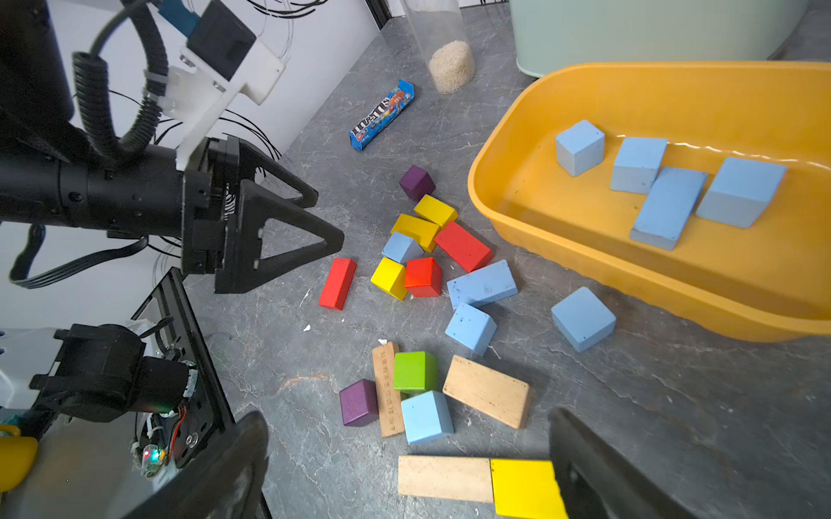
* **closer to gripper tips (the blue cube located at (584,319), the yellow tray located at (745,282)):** blue cube
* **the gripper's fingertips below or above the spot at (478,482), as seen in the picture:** above
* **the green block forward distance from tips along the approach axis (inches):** 4.8
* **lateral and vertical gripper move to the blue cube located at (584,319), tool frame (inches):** right: 4.9, down: 1.6
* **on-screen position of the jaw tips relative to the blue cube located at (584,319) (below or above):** below
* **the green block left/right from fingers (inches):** right: 0.3
